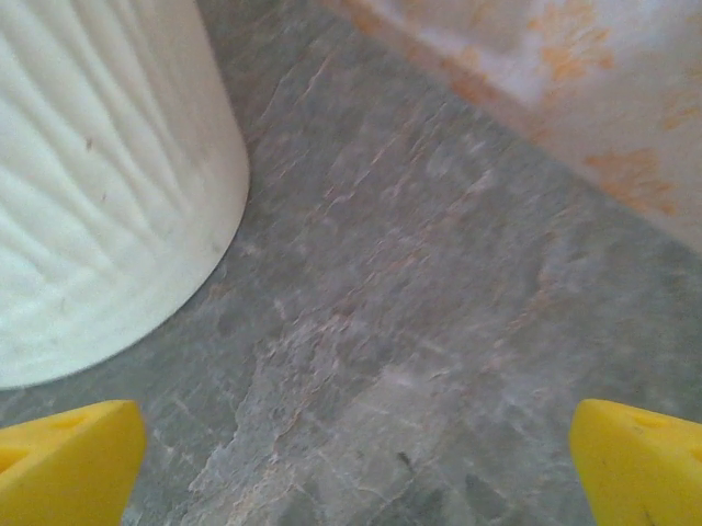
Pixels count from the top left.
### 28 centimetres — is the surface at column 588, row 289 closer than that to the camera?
yes

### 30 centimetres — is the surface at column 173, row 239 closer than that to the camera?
yes

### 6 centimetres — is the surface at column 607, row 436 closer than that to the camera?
no

